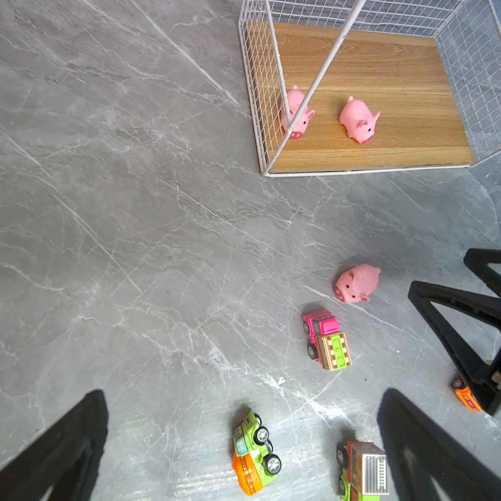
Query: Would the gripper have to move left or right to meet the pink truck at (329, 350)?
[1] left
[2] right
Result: [2]
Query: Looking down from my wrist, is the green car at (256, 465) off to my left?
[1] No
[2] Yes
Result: [1]
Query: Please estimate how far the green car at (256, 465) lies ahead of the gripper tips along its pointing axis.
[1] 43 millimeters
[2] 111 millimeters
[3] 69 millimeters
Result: [3]
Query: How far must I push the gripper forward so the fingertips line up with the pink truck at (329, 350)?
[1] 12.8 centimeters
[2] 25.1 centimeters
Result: [1]
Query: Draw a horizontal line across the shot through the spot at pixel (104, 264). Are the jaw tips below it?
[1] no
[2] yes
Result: [2]
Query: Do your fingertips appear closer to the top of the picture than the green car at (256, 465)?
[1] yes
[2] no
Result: [1]
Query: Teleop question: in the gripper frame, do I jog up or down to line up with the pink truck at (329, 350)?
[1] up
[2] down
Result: [2]
